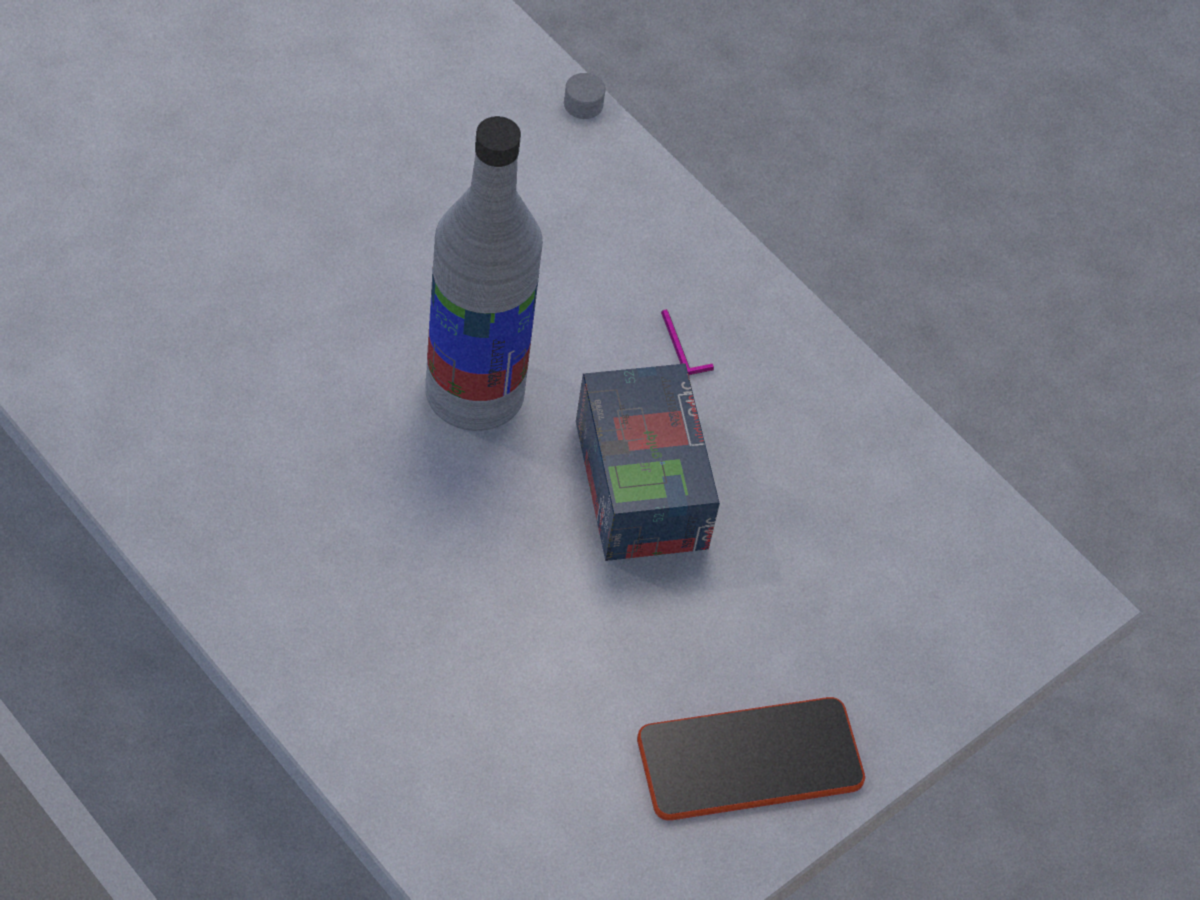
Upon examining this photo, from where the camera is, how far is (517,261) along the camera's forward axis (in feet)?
6.033

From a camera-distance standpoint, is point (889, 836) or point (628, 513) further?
point (889, 836)

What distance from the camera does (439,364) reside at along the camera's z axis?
76.59 inches

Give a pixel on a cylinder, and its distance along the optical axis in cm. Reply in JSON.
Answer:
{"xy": [584, 95], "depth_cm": 216.0}

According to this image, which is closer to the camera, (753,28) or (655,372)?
(655,372)

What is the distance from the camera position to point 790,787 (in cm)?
184.5

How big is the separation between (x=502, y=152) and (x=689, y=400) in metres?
0.281

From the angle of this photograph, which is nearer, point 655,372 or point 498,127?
point 498,127

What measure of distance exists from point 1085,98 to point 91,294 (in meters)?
1.625

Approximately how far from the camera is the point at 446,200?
2114 millimetres

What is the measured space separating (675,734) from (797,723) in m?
0.088

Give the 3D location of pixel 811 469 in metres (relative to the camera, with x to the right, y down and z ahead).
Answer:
(0.160, 0.015, 2.003)

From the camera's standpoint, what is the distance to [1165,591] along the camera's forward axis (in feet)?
9.489

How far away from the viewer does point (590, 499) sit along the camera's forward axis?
1971 mm

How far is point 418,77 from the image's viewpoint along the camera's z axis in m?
2.182

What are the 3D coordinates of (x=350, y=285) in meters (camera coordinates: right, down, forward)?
(-0.194, -0.128, 2.059)

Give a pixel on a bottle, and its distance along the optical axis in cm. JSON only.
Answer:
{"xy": [484, 290], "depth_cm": 184.8}

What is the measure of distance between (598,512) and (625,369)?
0.108 m

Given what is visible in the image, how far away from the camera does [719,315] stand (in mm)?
2076
